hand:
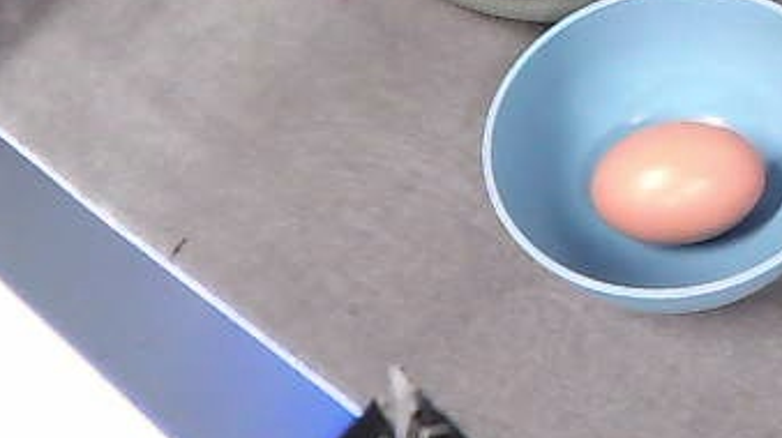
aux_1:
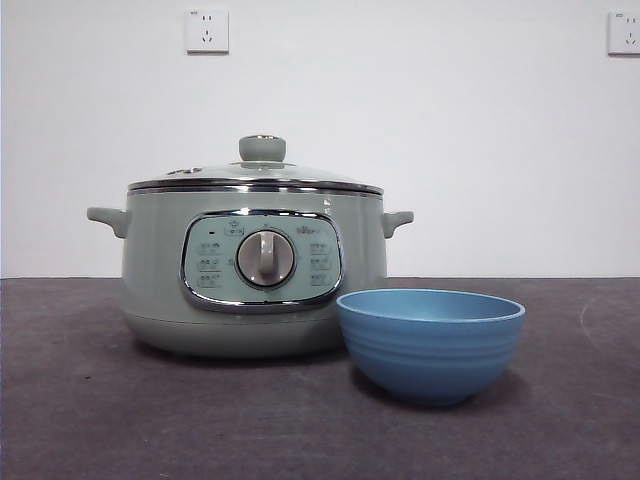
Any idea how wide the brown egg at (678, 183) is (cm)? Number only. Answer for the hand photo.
6.1
